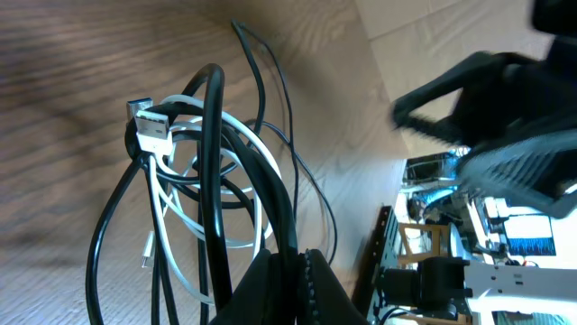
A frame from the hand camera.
Looking at this photo, is the surface at x=84, y=80 or the surface at x=25, y=298 farther from where the picture was taken?
The surface at x=84, y=80.
So how far away from us is the surface at x=524, y=233 in this picture in cm?
284.6 centimetres.
Give me the range from the camera to the surface at x=508, y=144. (Unit: cm)
14.2 centimetres.
Give the depth of the surface at x=32, y=49 relative to the camera. (Unit: cm)
19.8 centimetres.
Which is closer to the camera if you compare the surface at x=330, y=77 and the surface at x=11, y=94?
The surface at x=11, y=94.
